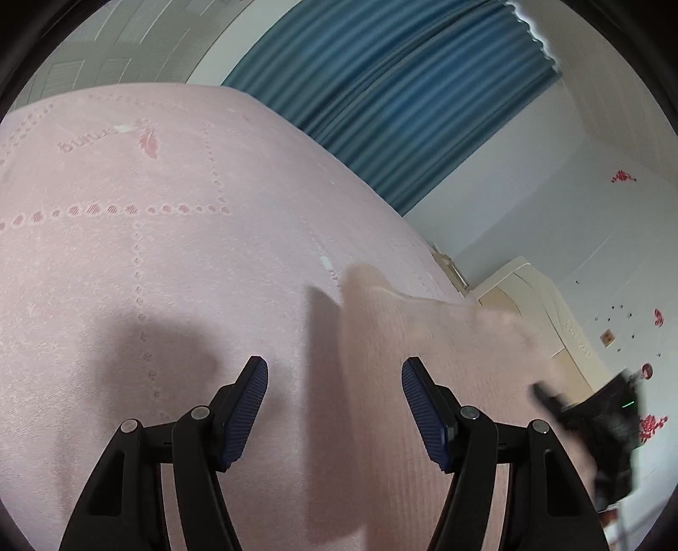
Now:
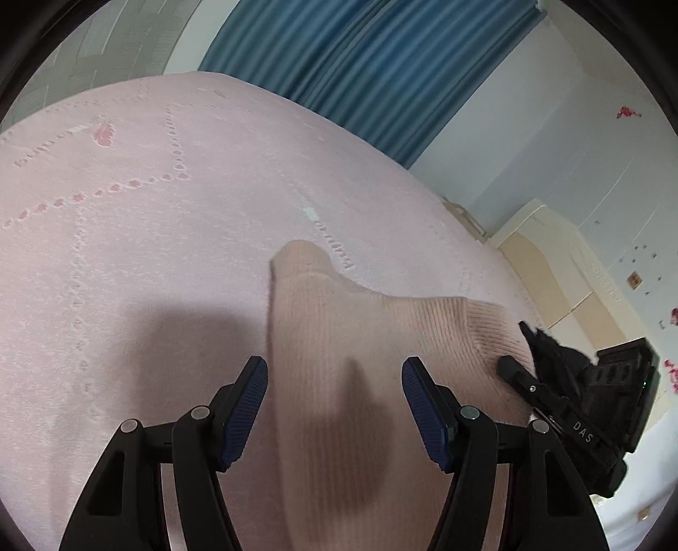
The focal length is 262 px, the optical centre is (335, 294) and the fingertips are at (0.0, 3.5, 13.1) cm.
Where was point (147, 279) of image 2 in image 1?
[204, 307]
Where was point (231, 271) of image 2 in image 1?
[269, 310]
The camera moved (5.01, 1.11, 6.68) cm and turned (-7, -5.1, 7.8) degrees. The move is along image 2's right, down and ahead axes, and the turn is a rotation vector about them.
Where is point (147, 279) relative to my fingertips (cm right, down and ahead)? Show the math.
Match in image 1: (204, 307)
Lens distortion: too large to triangulate
Depth by eye: about 17.4 cm
Right of the camera: about -15.4 cm
Down from the camera: about -1.2 cm
Offset = (right, down, depth) - fingertips = (-15.4, -1.2, 17.4) - (0.0, 3.5, 13.1) = (-15.4, -4.7, 4.3) cm
Between the fingers? no
